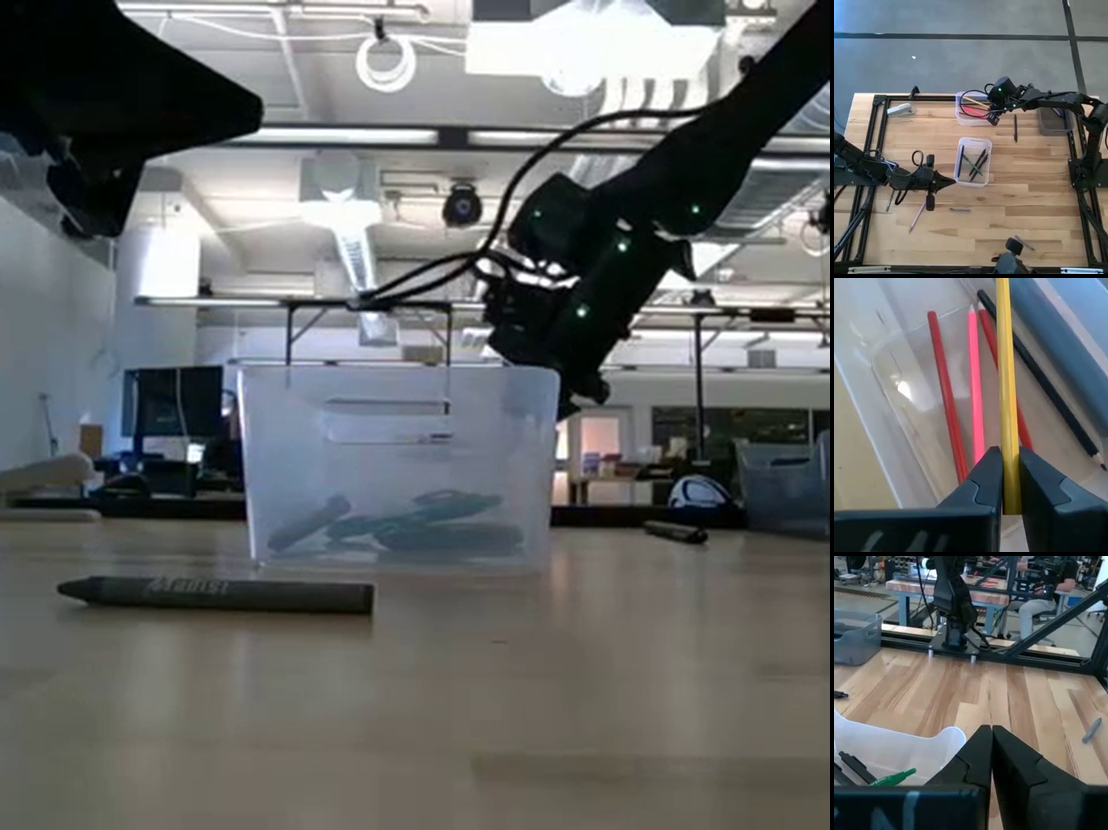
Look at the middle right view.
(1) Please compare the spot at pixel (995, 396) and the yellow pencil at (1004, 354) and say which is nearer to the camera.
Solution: yellow pencil at (1004, 354)
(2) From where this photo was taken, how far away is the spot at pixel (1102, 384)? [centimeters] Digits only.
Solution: 17.1
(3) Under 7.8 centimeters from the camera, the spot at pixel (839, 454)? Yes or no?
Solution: No
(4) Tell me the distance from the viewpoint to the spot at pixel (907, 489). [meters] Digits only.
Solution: 0.171
